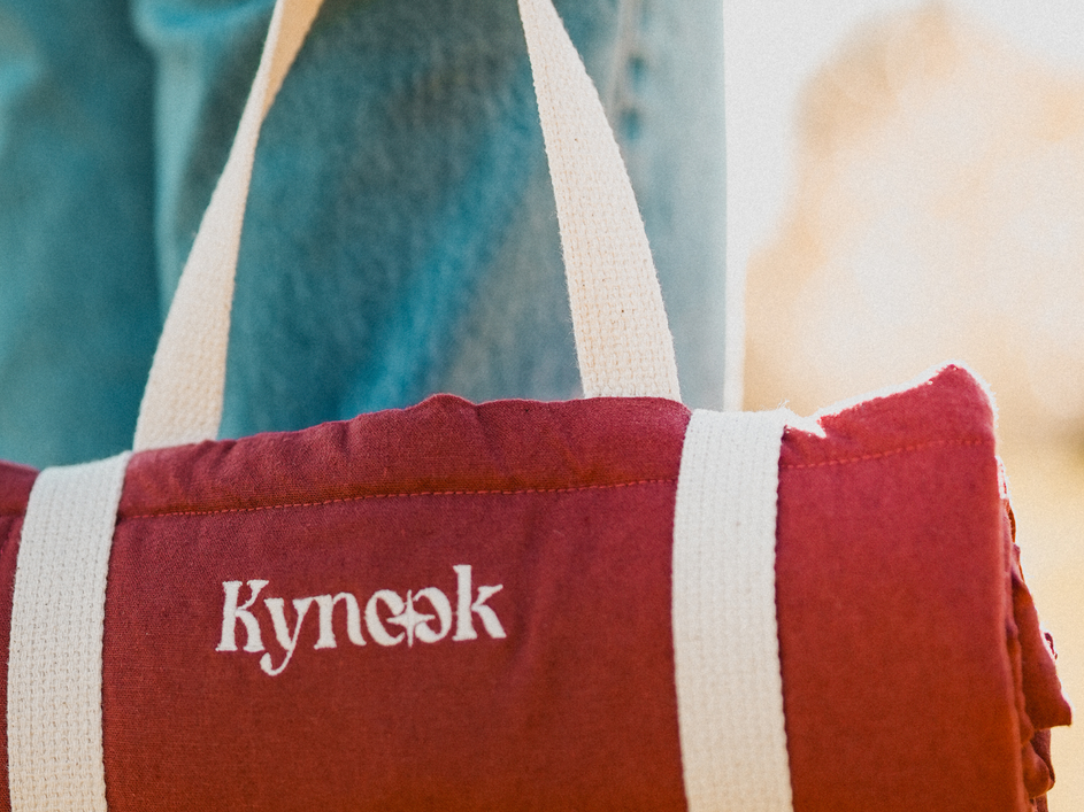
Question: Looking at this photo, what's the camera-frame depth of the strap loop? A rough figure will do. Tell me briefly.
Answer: Roughly 72 cm from the viewpoint.

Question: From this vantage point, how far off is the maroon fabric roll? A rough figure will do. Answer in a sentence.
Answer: It's about 68 cm away.

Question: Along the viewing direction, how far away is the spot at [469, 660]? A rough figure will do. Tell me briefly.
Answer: 68 cm from the camera.

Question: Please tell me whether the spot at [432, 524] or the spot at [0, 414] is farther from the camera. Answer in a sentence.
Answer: The spot at [0, 414] is further away.

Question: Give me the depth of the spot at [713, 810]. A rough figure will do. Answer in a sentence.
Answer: The camera is 66 cm from the spot at [713, 810].

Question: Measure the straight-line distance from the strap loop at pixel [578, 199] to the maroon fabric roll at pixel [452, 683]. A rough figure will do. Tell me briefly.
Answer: Looks like 15 cm.

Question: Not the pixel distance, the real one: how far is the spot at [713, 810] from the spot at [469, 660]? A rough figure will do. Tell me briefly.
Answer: Estimated: 8 cm.

